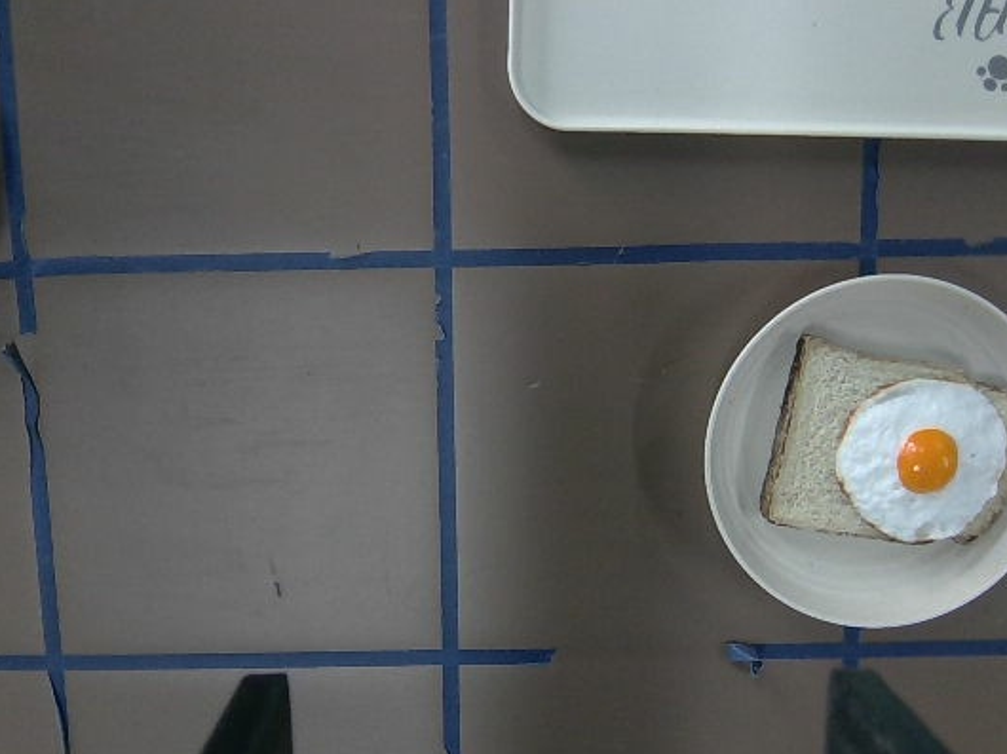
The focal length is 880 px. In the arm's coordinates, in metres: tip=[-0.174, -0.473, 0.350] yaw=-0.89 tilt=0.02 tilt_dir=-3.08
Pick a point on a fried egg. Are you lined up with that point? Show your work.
Fried egg: pixel (922, 456)
Where the gripper would land: (510, 403)
Offset right in the picture ~ 0.226 m
Offset up in the picture ~ -0.028 m
Picture right, in the arm's axes = (cos(yaw), sin(yaw)) = (cos(-0.89), sin(-0.89)) = (0.629, -0.777)
Picture up, in the arm's axes = (-sin(yaw), cos(yaw)) = (0.777, 0.629)
Move = offset right * picture right + offset up * picture up = 0.226 * (0.629, -0.777) + (-0.028) * (0.777, 0.629) = (0.120, -0.193) m
Goal = tip + move = (-0.174, -0.473) + (0.120, -0.193) = (-0.054, -0.666) m
Length of the move = sqrt(0.120**2 + (-0.193)**2) = 0.227 m
Lined up (within 0.02 m)? 0.227 >= 0.02, so no
